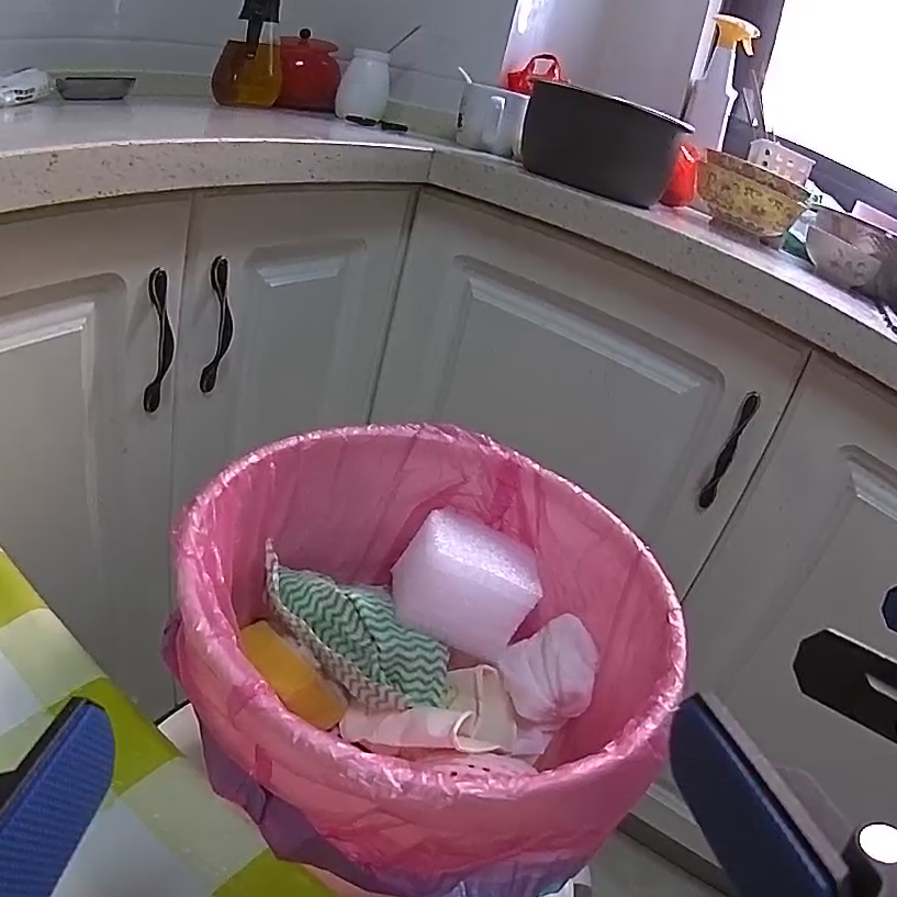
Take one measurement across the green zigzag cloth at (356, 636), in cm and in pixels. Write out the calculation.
Actual size ≈ 5.4 cm
Edge pixels: (323, 672), (391, 599)
Size in pixels = √((391 − 323)² + (672 − 599)²) = 100 px
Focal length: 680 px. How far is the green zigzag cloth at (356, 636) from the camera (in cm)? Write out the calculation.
Depth = focal length × actual size / size in pixels = 680 × 5.4 / 100 = 36.7 cm
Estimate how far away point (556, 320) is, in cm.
66.4
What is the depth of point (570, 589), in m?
0.39
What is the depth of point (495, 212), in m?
0.65
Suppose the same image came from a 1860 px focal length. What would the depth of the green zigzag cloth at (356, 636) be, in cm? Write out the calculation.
Depth = focal length × actual size / size in pixels = 1860 × 5.4 / 100 = 100.4 cm
